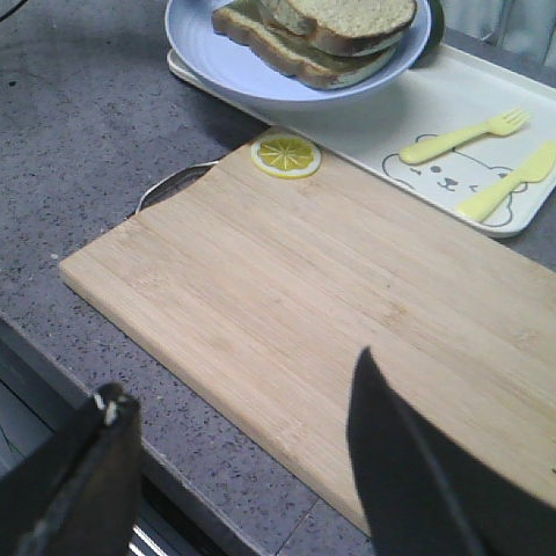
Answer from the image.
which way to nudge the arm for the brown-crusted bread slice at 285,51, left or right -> Right, no doubt.
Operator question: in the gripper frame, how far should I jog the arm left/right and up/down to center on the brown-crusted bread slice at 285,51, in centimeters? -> You'd move 4.2 centimeters to the right and 7.0 centimeters up.
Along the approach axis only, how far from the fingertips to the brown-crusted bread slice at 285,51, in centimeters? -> About 43.0 centimeters along the axis.
